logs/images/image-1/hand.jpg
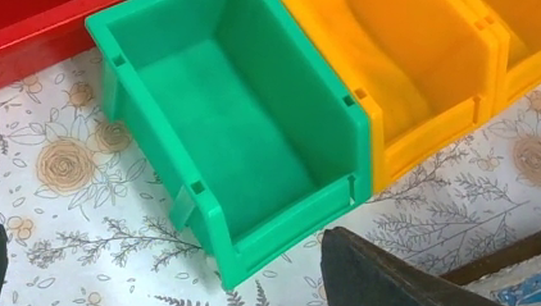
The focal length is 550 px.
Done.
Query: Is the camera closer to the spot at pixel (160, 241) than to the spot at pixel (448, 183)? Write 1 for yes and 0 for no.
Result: 1
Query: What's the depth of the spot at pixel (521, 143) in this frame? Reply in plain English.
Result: Depth: 18.8 inches.
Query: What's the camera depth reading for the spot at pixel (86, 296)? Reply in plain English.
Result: 13.1 inches, roughly.
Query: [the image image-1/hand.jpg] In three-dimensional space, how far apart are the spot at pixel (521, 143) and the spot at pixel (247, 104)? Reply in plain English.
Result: That's roughly 8.9 inches.
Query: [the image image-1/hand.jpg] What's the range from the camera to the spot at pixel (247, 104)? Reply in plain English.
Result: 16.3 inches or so.
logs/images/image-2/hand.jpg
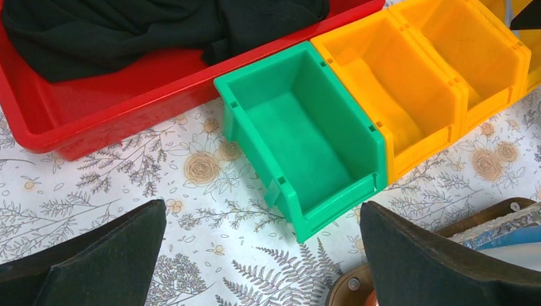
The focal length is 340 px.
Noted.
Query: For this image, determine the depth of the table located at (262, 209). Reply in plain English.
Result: 14.8 inches or so.
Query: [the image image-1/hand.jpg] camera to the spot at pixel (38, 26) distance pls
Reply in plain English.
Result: I'd say 12.1 inches.
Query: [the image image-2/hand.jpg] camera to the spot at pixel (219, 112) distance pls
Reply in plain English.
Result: Looks like 16.5 inches.
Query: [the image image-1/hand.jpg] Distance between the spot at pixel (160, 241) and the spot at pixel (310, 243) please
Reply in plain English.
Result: 4.1 inches
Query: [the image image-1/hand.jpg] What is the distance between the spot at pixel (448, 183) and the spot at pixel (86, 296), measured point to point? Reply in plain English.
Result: Around 11.0 inches.
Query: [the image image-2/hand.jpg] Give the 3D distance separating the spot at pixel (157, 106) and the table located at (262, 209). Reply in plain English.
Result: 6.1 inches
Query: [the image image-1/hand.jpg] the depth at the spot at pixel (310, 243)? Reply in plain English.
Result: 15.4 inches.
